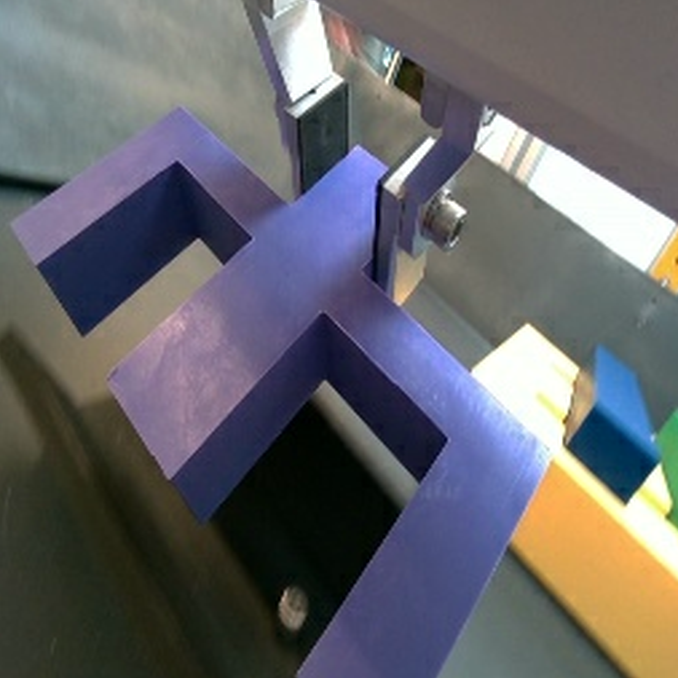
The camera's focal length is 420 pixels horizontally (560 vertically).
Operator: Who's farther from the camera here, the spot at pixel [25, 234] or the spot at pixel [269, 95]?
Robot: spot at pixel [269, 95]
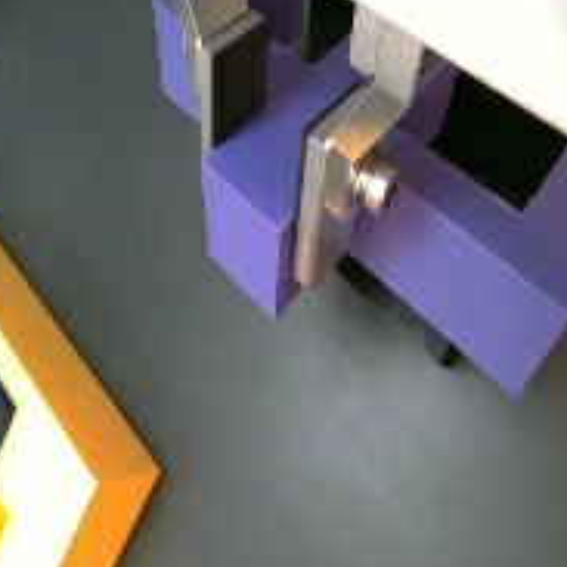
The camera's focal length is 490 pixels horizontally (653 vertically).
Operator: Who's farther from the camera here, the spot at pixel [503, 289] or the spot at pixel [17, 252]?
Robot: spot at pixel [17, 252]
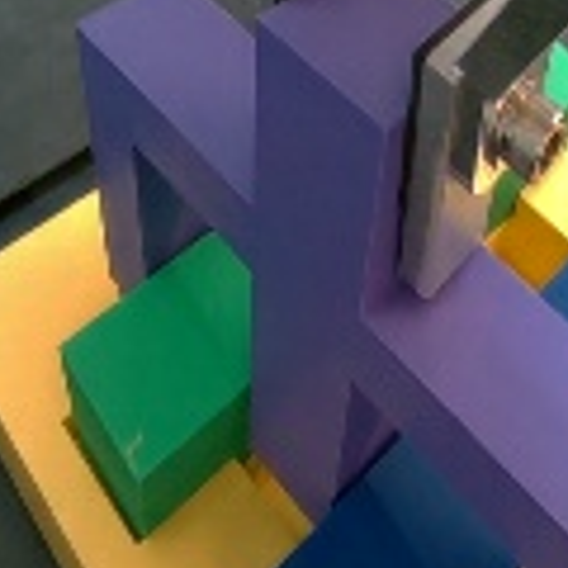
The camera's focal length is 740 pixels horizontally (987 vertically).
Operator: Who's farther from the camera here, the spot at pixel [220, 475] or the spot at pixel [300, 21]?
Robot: spot at pixel [220, 475]
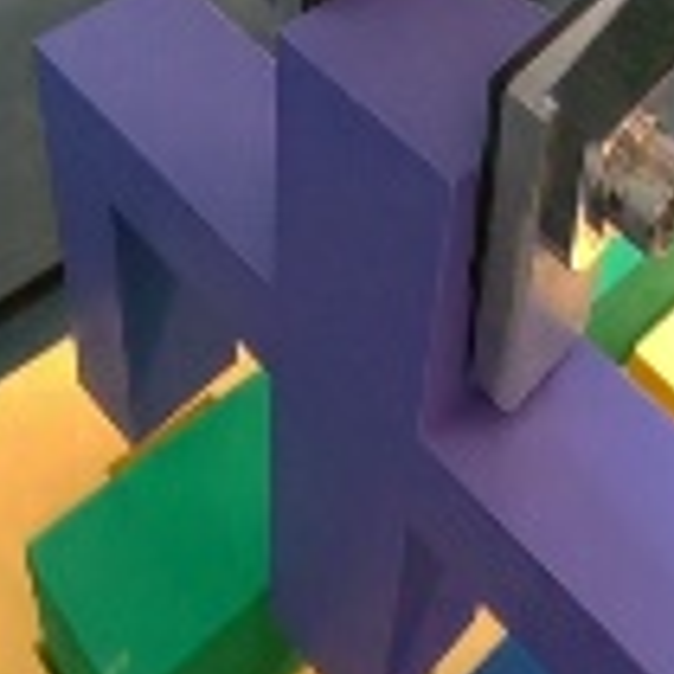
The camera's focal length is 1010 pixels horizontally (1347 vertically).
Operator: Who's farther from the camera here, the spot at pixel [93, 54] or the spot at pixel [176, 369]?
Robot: spot at pixel [176, 369]
